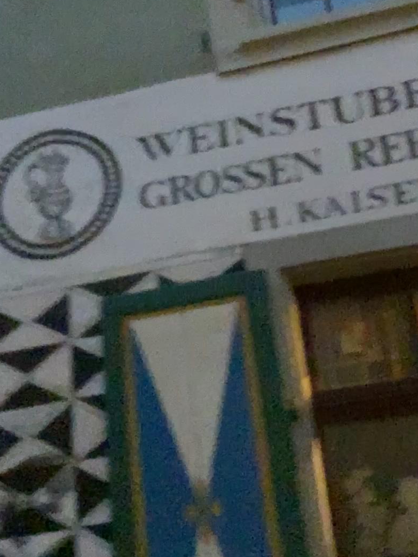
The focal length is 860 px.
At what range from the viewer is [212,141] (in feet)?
13.3

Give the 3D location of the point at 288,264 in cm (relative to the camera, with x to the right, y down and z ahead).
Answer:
(34, -6, 374)

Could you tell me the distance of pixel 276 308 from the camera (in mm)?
3642

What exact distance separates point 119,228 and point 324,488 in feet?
4.93

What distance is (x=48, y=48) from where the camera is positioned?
454 centimetres

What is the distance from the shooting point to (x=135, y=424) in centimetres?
358

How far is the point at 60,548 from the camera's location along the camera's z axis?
11.8 feet

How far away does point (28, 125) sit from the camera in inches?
172

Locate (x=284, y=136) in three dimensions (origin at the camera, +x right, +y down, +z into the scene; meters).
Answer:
(0.35, -0.66, 3.97)

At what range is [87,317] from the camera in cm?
390

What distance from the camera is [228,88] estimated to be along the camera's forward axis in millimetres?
4144

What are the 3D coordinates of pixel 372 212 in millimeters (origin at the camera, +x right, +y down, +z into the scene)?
(712, -287, 3731)

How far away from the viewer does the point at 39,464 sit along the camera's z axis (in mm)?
3743

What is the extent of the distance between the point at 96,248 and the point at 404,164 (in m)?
1.46
